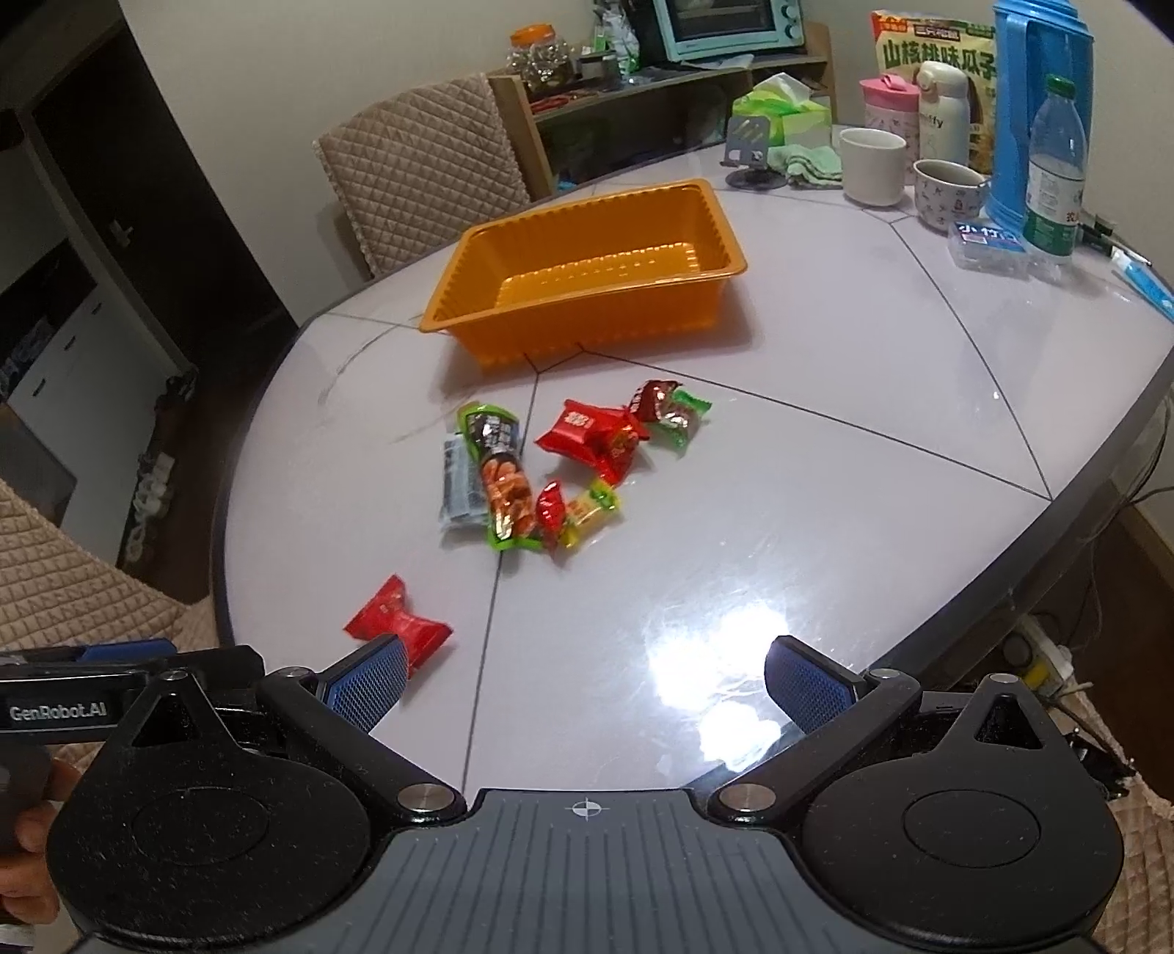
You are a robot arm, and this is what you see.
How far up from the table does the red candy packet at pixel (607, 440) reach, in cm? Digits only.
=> 3.2
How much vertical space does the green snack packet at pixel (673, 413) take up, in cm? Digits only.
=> 1.7
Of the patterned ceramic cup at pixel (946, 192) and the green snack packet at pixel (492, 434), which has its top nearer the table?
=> green snack packet
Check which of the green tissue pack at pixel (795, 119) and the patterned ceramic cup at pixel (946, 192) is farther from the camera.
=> green tissue pack
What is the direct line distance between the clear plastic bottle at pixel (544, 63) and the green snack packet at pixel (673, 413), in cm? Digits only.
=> 120.5
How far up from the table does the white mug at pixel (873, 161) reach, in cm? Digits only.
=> 8.6
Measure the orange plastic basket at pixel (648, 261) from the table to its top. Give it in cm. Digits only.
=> 6.9
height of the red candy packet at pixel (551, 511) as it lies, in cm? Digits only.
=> 3.3
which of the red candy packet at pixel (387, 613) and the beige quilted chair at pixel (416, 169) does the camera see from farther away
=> beige quilted chair
